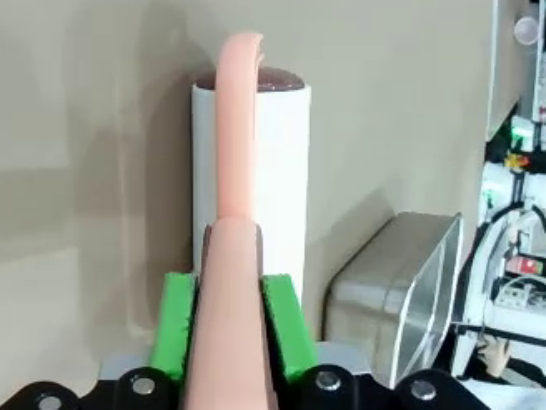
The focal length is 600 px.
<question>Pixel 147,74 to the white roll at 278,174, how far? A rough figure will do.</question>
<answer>Around 2in.</answer>
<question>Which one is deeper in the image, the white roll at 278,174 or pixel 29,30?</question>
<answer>The white roll at 278,174 is the farther one.</answer>
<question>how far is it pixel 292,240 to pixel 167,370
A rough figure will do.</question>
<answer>I'd say 5in.</answer>
